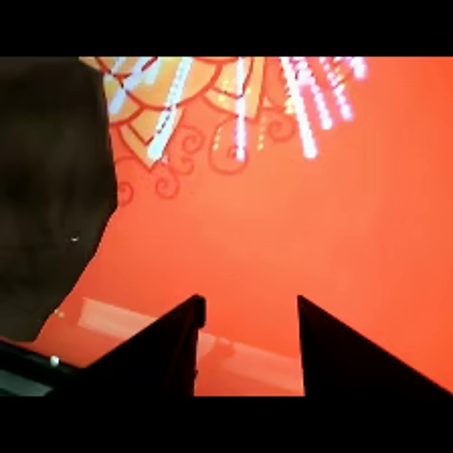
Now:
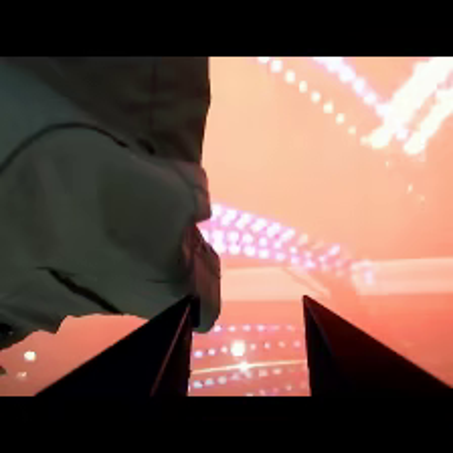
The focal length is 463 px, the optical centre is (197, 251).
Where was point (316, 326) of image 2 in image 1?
on the gripper
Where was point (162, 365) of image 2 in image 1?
on the gripper
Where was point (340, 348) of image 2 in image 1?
on the gripper
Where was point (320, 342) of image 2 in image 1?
on the gripper
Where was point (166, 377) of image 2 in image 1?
on the gripper
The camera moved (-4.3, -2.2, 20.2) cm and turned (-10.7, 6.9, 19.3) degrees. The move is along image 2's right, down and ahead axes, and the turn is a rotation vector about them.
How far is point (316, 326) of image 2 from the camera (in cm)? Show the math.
Match in image 1: it moves with the camera, so can't triangulate
Depth by eye ≈ 14.0 cm
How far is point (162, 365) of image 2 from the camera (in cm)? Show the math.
Match in image 1: it moves with the camera, so can't triangulate
Depth by eye ≈ 11.9 cm
